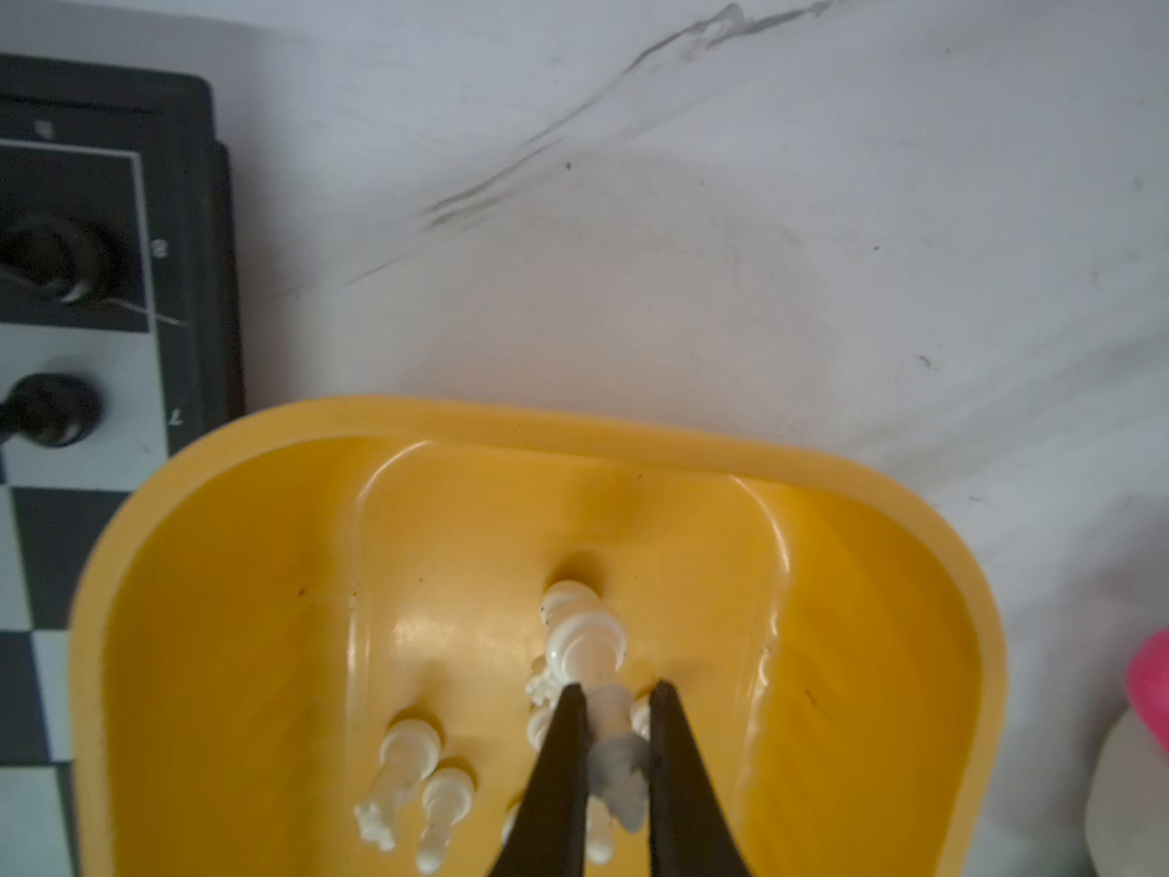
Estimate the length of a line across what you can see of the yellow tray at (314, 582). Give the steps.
True span ≈ 15.7 cm
Opposite edges: (72, 648), (1003, 648)
Span in pixels = 1003 − 72 = 931 px
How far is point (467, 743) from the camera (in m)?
0.159
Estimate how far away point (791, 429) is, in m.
0.150
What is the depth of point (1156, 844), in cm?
13.8
